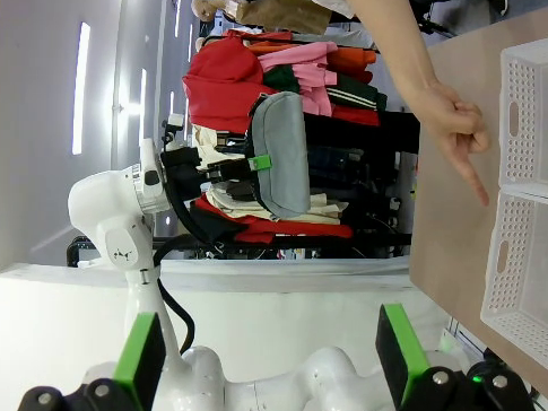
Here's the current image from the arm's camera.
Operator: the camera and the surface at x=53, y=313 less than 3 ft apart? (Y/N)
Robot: N
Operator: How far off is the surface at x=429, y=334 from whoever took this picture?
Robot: I'd say 7 ft.
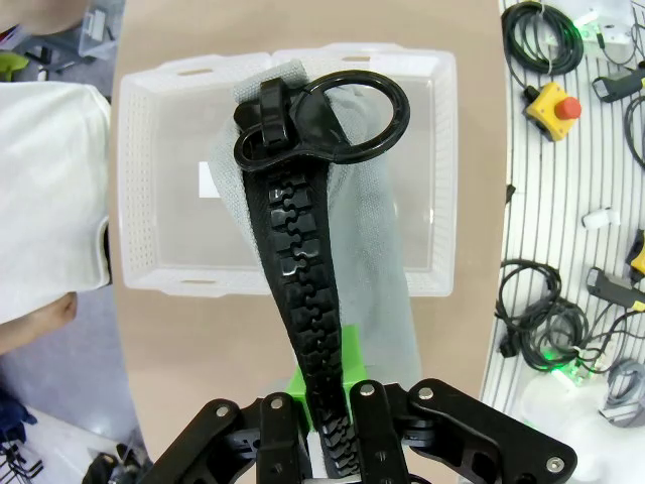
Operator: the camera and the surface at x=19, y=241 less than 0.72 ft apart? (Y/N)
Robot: N
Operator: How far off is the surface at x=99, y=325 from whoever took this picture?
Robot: I'd say 5 ft.
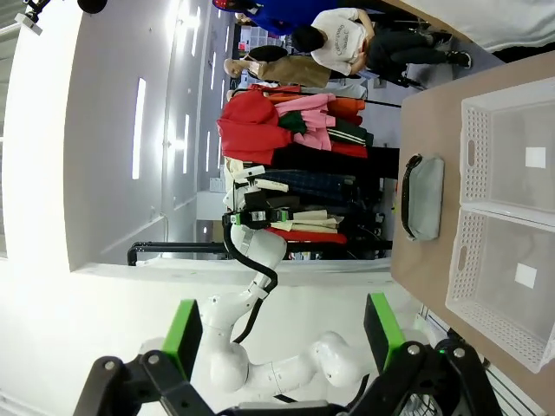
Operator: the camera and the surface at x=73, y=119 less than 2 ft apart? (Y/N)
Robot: N
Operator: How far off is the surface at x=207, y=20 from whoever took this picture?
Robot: I'd say 16 ft.
